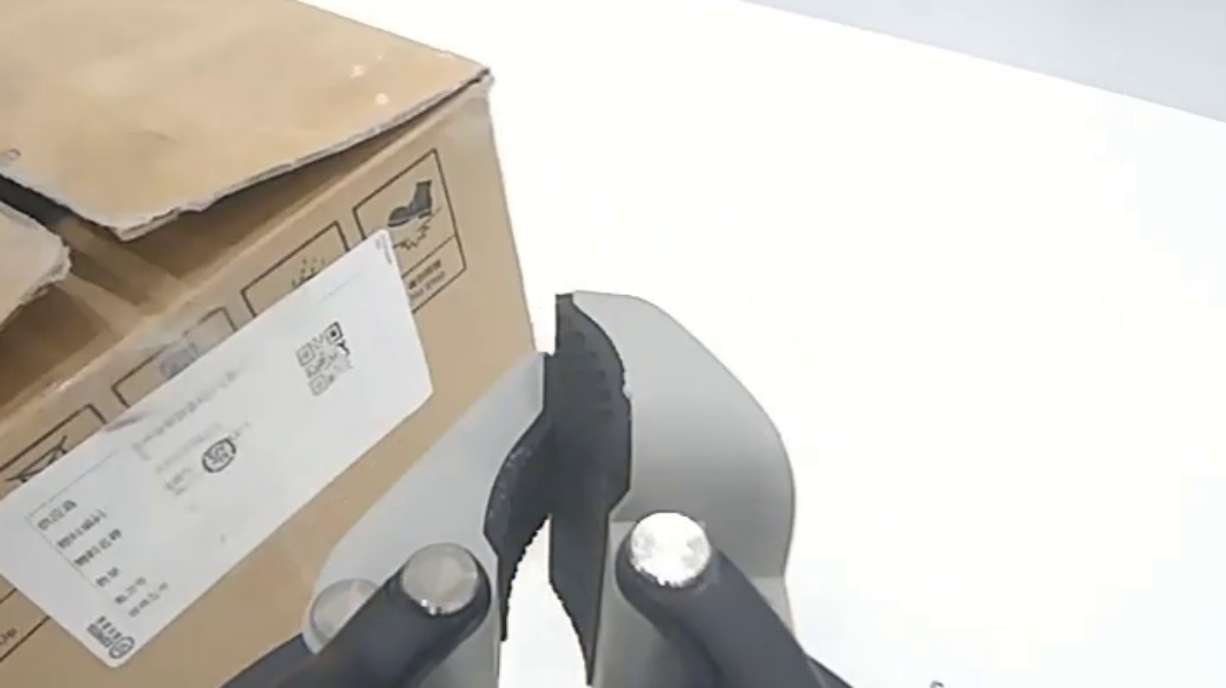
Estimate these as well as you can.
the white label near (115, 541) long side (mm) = 127
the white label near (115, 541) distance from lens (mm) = 218
